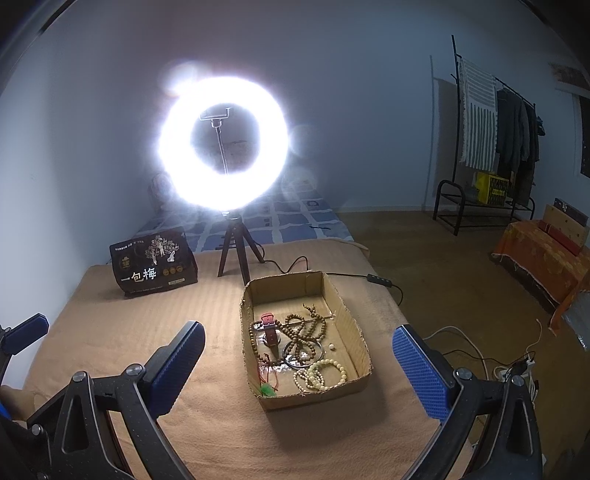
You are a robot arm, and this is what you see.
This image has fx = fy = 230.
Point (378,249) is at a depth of 134 cm.
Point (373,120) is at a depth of 151 cm.
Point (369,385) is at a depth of 31 cm.
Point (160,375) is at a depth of 7 cm.
